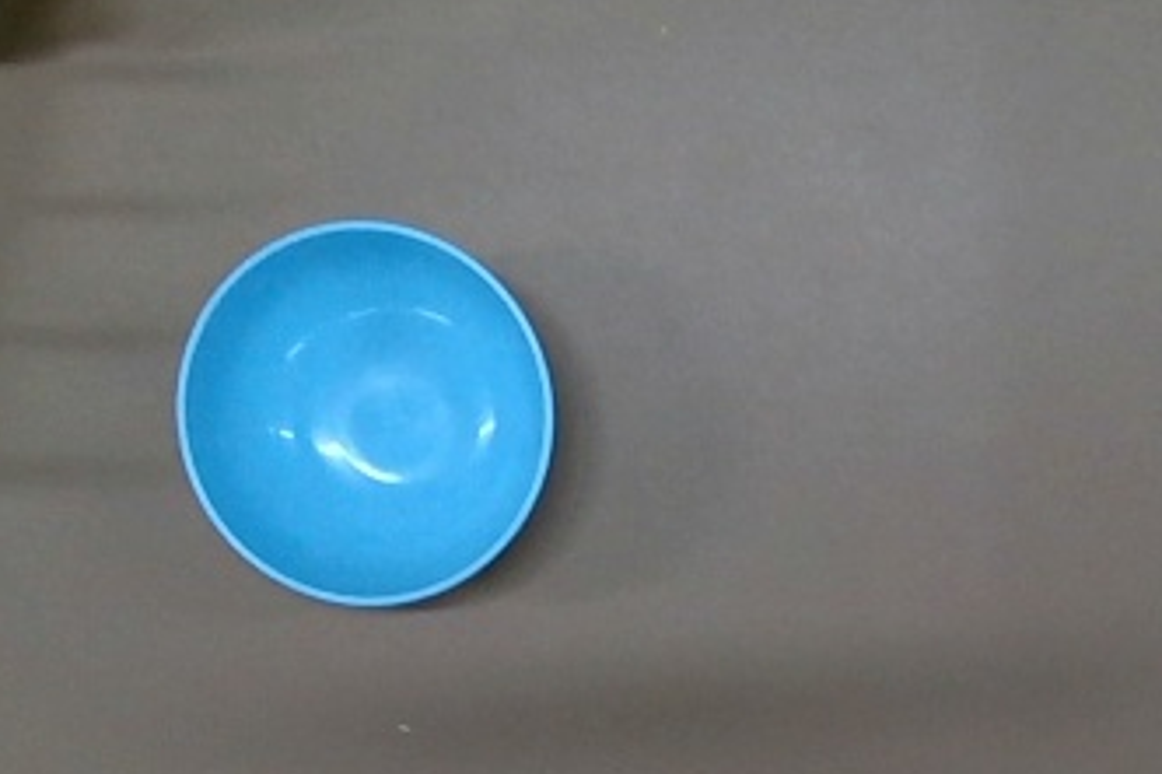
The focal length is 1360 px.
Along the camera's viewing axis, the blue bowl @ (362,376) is 52 cm out.
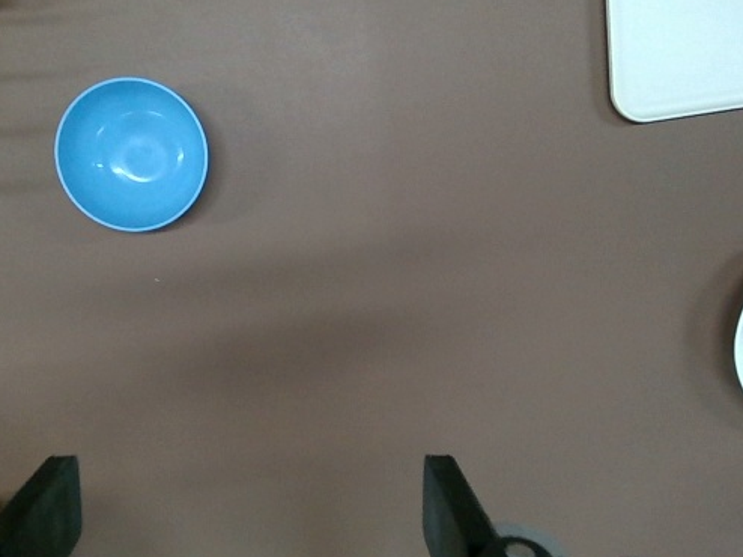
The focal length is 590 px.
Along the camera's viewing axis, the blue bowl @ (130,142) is 55 cm out.
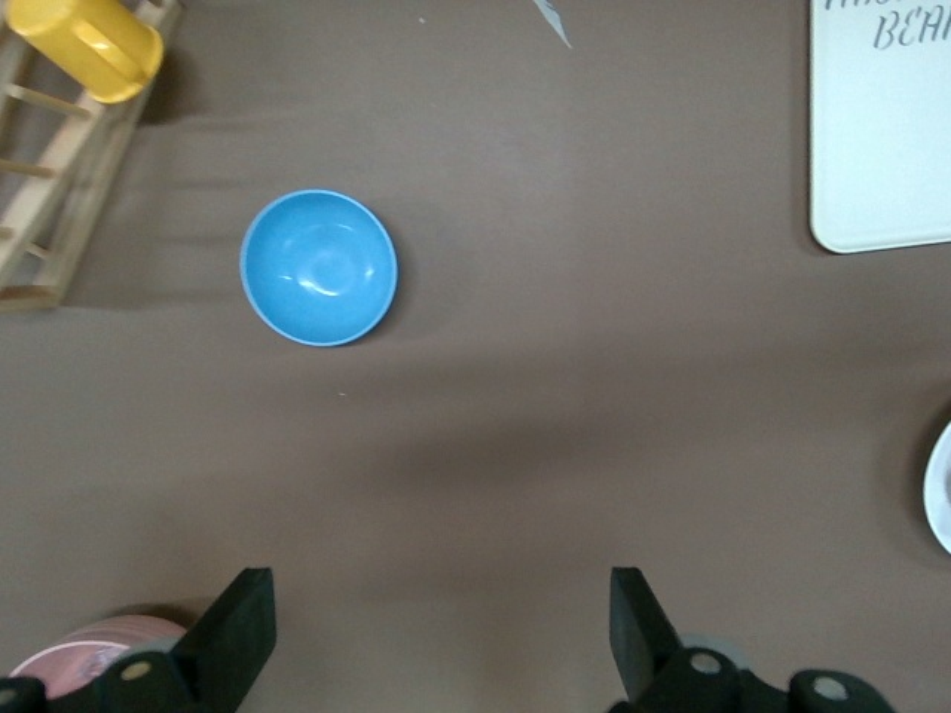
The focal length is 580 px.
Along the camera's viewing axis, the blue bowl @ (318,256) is 54 cm out.
